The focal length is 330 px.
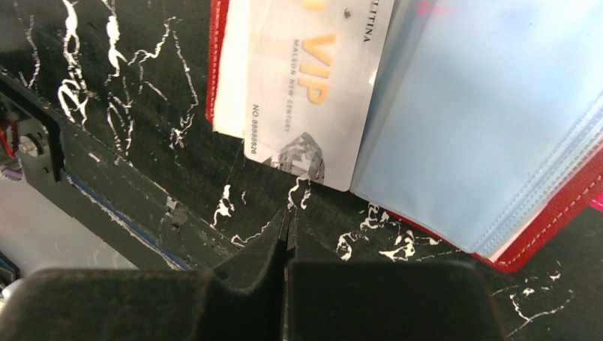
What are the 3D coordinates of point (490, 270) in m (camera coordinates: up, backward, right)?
(-0.045, -0.143, 0.085)

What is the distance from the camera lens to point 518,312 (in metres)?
0.145

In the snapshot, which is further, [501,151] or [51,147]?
[51,147]

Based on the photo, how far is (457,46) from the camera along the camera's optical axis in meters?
0.102

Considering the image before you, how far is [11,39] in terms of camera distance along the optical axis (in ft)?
0.742

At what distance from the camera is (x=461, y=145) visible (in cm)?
11.4

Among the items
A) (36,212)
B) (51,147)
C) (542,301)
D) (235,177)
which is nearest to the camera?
(542,301)

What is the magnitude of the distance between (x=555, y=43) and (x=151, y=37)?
0.171 metres

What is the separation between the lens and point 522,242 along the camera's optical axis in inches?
4.87

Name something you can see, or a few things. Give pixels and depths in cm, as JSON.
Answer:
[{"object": "grey-white credit card", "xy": [310, 91], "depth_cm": 13.0}]

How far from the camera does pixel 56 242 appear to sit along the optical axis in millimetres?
380

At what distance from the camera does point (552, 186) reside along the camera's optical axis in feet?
0.348

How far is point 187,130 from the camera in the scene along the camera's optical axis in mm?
189

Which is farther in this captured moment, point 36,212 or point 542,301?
point 36,212

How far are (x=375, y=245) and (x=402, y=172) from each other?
0.053 meters

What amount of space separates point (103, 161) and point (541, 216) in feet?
0.898

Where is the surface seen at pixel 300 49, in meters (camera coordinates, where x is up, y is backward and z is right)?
(0.046, -0.124, 0.000)

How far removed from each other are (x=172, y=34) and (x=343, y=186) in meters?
0.112
